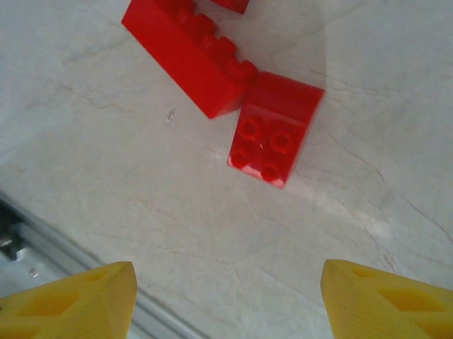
Query: If this image were a map with north pointing down, which of the long red brick at (x=187, y=53) or the sloped red brick at (x=272, y=131) would lie further north?
Result: the sloped red brick
Query: Rotate the picture 270 degrees clockwise. Does the long red brick at (x=187, y=53) end up above or below the sloped red brick at (x=272, y=131)?
Result: below
Query: If a tool sweeps the long red brick at (x=187, y=53) rightward in the camera image, does the long red brick at (x=187, y=53) get closer to the sloped red brick at (x=272, y=131)?
Result: yes
Query: Rotate this image 180 degrees: would the long red brick at (x=187, y=53) then appear lower than the sloped red brick at (x=272, y=131)?
Result: yes
